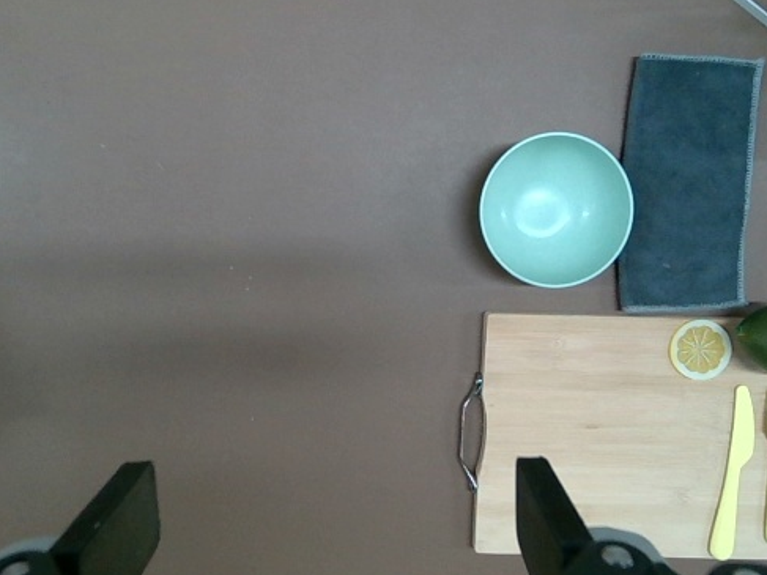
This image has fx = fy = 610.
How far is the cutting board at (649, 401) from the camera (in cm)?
59.6
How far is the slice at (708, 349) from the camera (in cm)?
59.0
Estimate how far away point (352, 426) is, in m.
0.586
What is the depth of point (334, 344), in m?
0.580
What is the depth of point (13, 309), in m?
0.572
